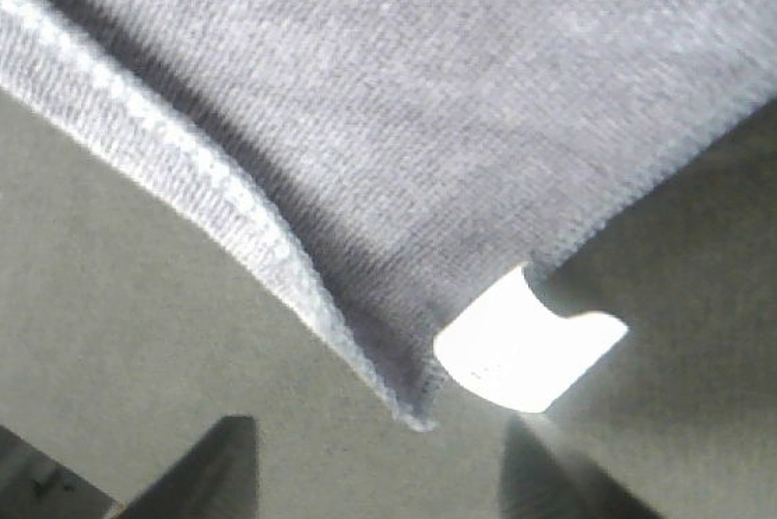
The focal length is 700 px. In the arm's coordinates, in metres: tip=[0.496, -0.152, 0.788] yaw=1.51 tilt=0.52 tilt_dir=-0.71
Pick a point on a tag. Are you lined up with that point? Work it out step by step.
Tag: pixel (509, 350)
Where the gripper would land: (426, 338)
Error right in the image ≈ 0.017 m
Error up in the image ≈ 0.005 m
Image right, in the arm's axes = (cos(yaw), sin(yaw)) = (cos(1.51), sin(1.51)) = (0.061, 0.998)
Image up, in the arm's axes = (-sin(yaw), cos(yaw)) = (-0.998, 0.061)
Move = error right × image right + error up × image up = 0.017 × (0.061, 0.998) + 0.005 × (-0.998, 0.061) = (-0.004, 0.017) m
New position = tip + move = (0.496, -0.152) + (-0.004, 0.017) = (0.492, -0.135) m
Distance to move = √((-0.004)² + 0.017²) = 0.017 m
Lined up (within 0.02 m)? 0.017 < 0.02, so yes
